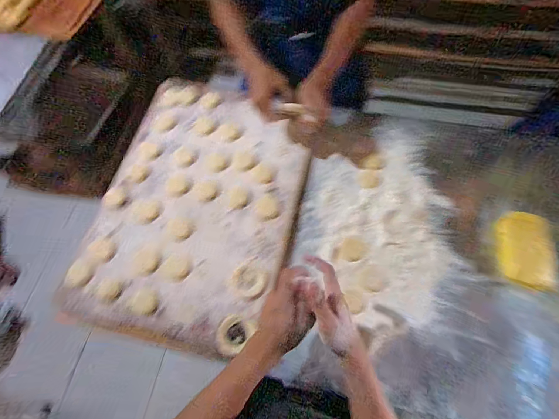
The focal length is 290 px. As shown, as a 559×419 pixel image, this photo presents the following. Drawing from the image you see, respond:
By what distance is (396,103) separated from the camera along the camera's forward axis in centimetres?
76.7

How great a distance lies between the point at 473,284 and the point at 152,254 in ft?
2.122

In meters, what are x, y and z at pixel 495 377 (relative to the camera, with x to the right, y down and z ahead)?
(0.380, 0.296, 0.509)

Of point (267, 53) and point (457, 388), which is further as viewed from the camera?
point (267, 53)

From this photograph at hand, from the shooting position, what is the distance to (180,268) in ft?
1.929

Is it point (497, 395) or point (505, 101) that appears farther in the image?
point (505, 101)

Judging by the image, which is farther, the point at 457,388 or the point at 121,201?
the point at 121,201

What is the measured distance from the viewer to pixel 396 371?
0.521m

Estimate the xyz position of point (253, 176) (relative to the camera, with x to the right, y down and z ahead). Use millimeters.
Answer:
(-60, -76, 663)

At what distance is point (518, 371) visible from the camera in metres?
0.505

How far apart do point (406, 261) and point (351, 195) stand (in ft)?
0.590

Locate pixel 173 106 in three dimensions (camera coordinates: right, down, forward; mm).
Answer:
(-276, -268, 753)

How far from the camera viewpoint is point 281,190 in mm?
652

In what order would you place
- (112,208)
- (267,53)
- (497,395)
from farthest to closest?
(267,53) → (112,208) → (497,395)

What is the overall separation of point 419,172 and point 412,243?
0.599ft

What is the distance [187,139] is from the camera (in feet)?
2.349

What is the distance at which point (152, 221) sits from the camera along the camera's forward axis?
2.081 feet

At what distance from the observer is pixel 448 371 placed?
0.523 meters

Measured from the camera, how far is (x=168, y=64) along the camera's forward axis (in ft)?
2.543

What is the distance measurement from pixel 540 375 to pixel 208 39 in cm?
104.9

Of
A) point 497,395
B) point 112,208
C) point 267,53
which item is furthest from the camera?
point 267,53

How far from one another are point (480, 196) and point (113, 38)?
2.962ft

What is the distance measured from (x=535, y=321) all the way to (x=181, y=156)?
804 mm
